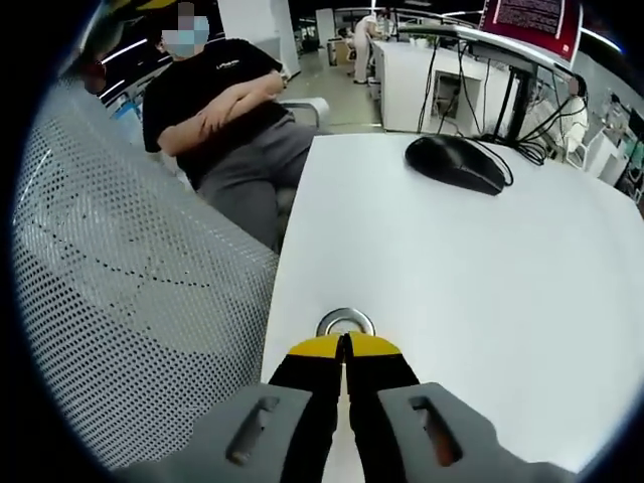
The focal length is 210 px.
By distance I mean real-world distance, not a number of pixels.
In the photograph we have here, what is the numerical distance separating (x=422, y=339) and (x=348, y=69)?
213.60 inches

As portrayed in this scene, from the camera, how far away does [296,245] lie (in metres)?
0.170

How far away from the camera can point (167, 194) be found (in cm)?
9.5

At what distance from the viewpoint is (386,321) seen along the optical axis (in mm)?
127

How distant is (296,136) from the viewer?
607mm

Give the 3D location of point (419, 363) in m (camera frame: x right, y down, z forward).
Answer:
(0.052, 0.077, 0.109)

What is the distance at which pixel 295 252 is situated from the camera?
166 millimetres

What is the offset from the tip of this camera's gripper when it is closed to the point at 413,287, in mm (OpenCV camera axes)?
(43, -22, 11)

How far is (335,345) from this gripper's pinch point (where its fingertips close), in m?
0.038

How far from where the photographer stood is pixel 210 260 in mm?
124

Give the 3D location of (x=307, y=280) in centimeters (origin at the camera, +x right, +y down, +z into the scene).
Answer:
(-2.0, 2.9, 15.1)

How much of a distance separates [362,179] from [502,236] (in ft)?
0.488

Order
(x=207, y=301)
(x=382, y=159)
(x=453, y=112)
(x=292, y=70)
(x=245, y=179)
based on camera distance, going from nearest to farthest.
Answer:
(x=207, y=301) < (x=382, y=159) < (x=245, y=179) < (x=453, y=112) < (x=292, y=70)

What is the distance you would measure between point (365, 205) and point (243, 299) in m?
0.129

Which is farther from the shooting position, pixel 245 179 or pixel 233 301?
pixel 245 179

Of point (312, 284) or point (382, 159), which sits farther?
point (382, 159)

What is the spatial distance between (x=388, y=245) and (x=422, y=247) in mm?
27

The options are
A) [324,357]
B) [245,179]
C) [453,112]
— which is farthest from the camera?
[453,112]

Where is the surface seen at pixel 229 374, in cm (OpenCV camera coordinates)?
(-7.8, 10.0, 11.9)

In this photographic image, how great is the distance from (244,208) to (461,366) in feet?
1.775

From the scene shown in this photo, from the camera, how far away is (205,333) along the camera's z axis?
11.4 cm

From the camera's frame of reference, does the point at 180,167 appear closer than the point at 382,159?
No

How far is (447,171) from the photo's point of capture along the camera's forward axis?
181mm

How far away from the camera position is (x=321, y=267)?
15.6 centimetres

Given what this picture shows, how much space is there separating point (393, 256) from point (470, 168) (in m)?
0.121

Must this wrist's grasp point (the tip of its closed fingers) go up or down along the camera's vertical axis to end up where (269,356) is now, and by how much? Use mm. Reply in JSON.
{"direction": "down", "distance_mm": 22}

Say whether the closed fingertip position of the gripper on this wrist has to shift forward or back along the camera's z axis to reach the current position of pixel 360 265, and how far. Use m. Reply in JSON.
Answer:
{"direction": "forward", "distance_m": 0.025}
